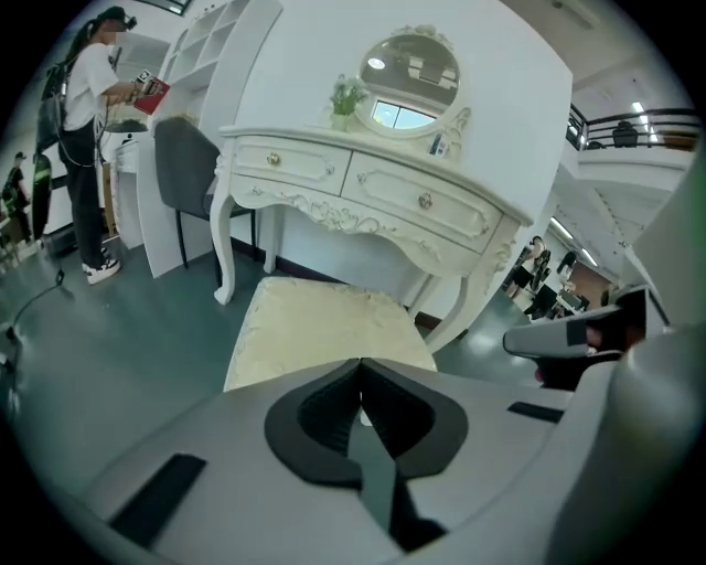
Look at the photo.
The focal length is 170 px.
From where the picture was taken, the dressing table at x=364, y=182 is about 363 mm away.
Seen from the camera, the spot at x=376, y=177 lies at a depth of 349 mm.
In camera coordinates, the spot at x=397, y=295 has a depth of 963 mm.
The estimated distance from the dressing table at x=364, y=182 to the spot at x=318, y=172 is 122 mm.
